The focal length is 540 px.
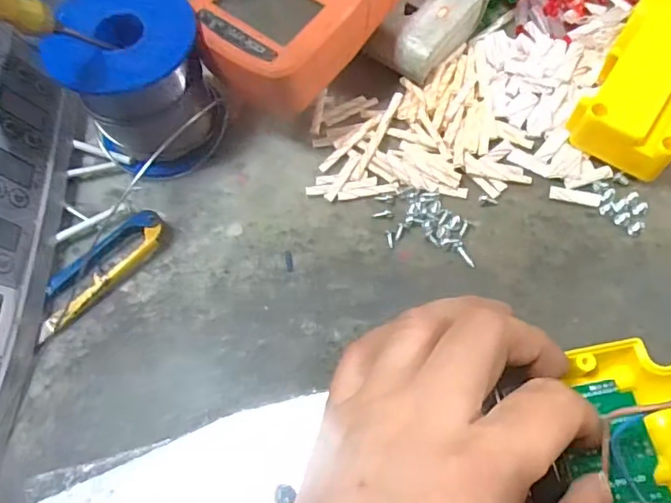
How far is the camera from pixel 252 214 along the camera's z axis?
0.886 ft

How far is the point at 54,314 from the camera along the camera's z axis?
252mm

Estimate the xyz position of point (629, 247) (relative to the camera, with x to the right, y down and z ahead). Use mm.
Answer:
(136, -2, 250)

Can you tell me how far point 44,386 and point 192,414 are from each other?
0.221 ft

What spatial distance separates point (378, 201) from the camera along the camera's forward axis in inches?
10.53

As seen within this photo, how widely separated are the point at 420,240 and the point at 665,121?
0.123 meters

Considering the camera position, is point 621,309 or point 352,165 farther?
point 352,165

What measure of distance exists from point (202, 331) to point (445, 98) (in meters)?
0.169

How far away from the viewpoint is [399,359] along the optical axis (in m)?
0.175

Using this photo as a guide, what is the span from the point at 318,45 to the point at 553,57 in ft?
0.443

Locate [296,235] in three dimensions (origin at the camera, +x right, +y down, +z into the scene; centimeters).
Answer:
(-1.9, -0.8, 26.4)

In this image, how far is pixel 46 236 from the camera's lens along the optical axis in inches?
10.18

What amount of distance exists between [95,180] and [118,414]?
123 millimetres

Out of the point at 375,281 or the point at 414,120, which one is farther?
the point at 414,120

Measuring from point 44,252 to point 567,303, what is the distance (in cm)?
24.0

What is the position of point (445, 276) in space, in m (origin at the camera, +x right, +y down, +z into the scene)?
(0.051, 0.012, 0.251)

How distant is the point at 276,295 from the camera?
25.1 cm

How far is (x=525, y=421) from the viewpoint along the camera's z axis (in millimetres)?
150

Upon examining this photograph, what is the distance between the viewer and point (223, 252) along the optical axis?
263 mm

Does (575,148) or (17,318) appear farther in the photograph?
(575,148)

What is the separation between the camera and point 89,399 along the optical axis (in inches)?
9.29
